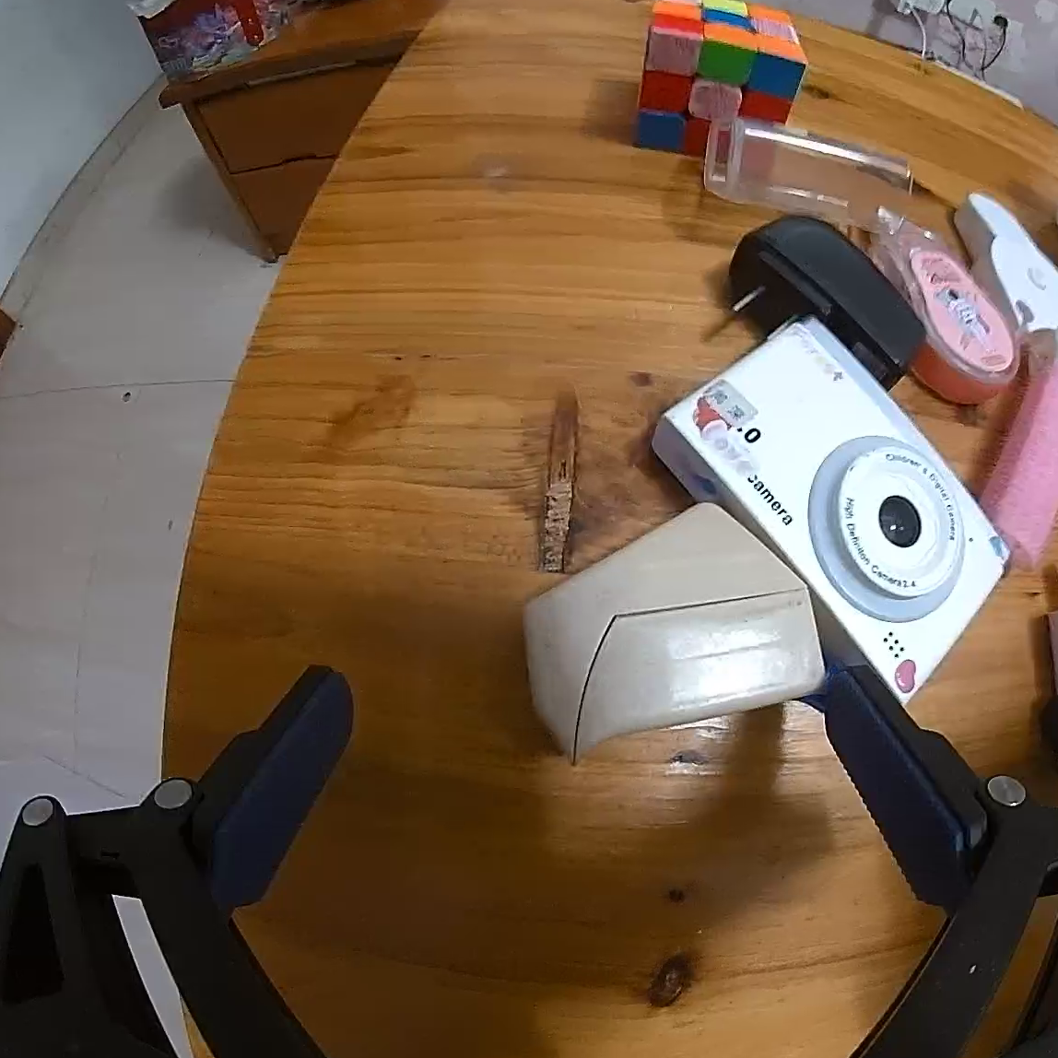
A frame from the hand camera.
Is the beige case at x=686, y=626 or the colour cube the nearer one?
The beige case, by the look of it.
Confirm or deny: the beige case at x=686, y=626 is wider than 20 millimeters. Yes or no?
Yes
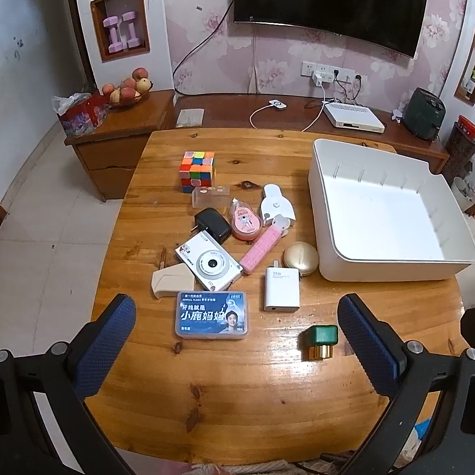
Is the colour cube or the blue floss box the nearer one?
The blue floss box, by the look of it.
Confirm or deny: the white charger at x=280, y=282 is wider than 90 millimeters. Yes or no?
No
